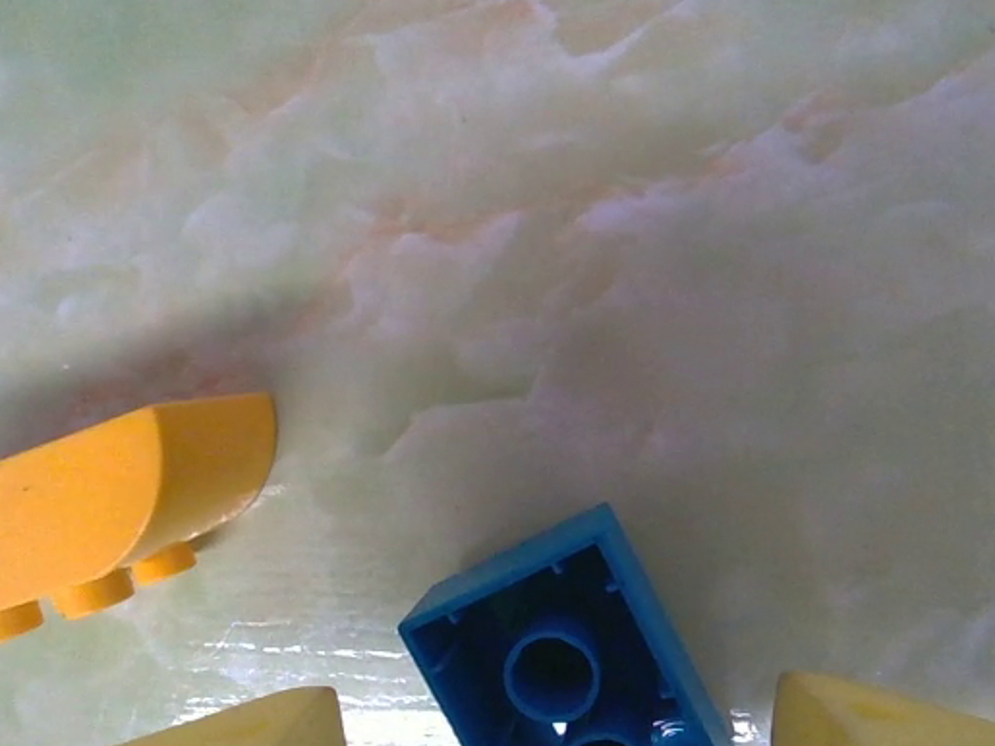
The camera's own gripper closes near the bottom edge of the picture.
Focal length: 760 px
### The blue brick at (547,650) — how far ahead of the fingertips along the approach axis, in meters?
0.021 meters

